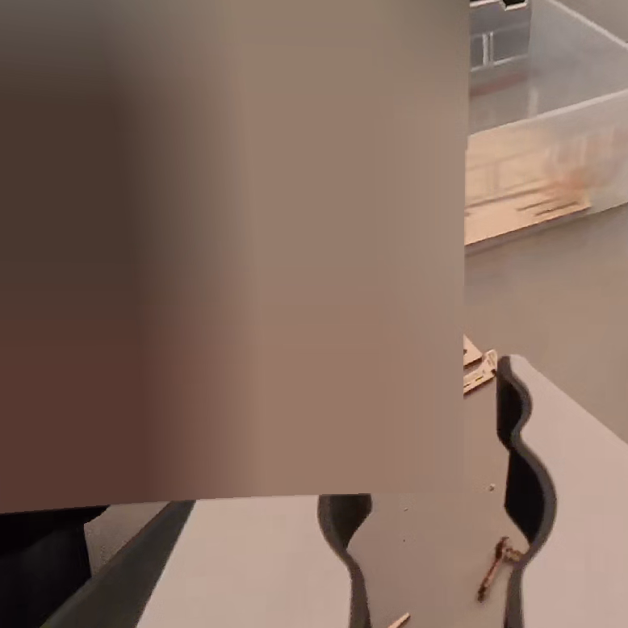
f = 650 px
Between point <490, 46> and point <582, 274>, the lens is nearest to point <582, 274>.
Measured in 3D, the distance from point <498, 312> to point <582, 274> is 7 centimetres.
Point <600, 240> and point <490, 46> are 23 centimetres apart.
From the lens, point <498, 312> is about 46 centimetres away.
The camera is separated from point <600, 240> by 49 centimetres.
